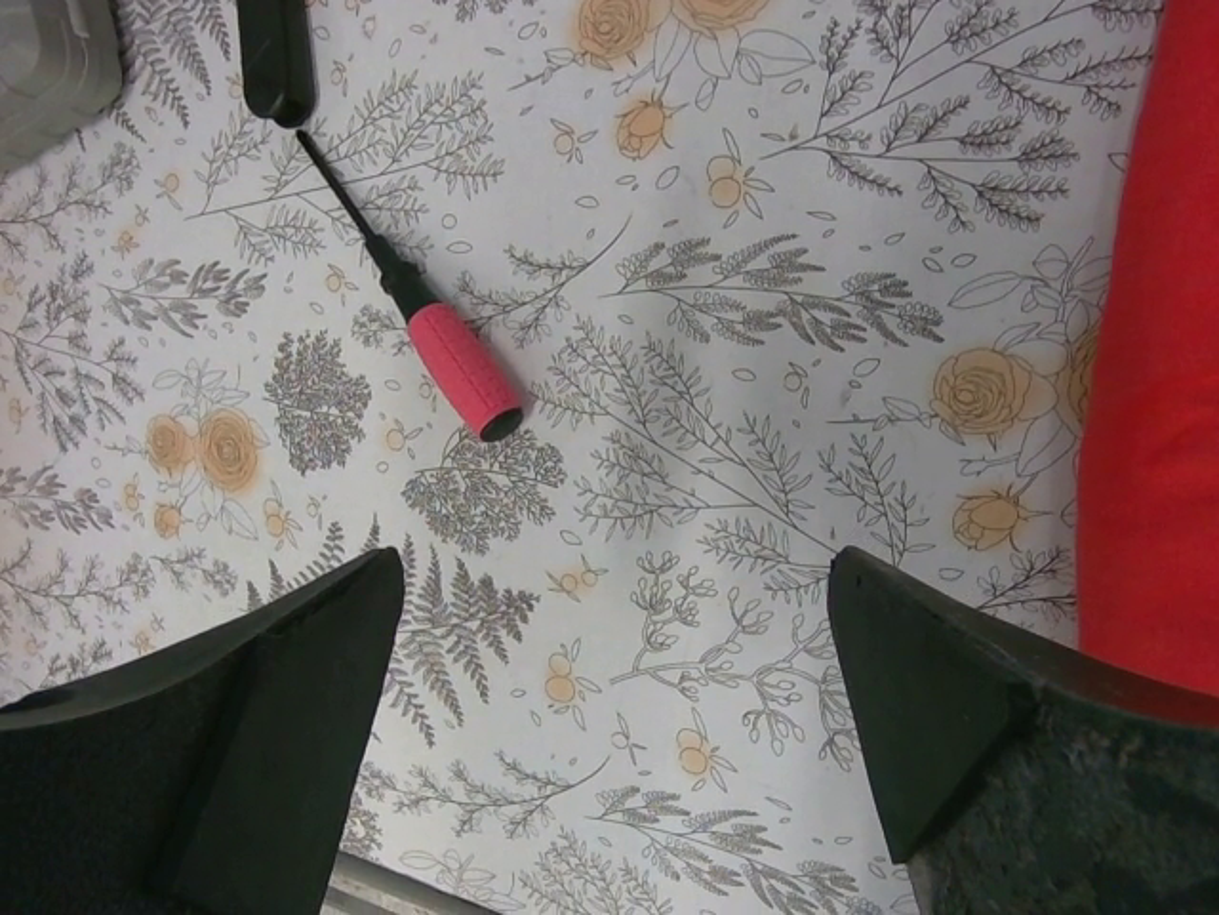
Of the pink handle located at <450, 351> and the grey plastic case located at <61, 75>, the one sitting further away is the grey plastic case.
